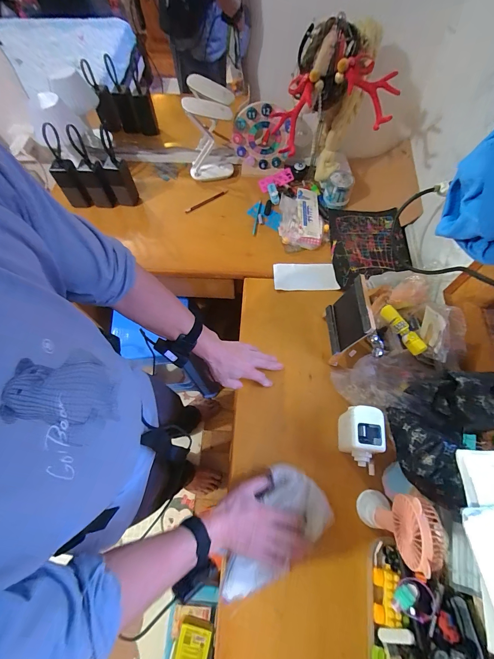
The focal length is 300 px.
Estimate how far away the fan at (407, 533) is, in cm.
47.3
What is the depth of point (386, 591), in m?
0.489
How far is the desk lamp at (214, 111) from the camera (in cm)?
91.0
